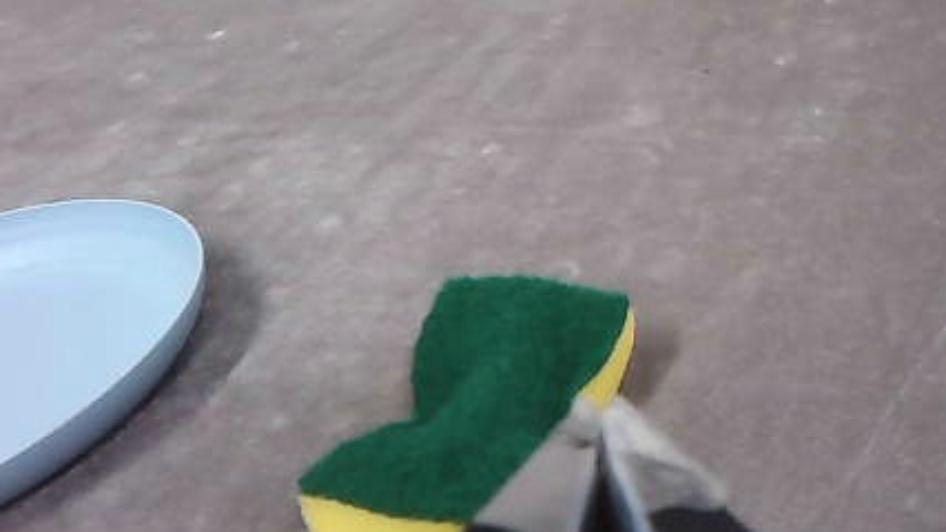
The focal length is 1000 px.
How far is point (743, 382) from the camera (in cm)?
32.2
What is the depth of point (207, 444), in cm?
33.9
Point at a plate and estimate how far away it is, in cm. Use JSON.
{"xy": [36, 320], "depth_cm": 41.4}
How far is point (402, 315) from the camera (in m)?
0.385
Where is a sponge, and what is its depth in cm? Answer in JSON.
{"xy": [508, 351], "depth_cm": 29.9}
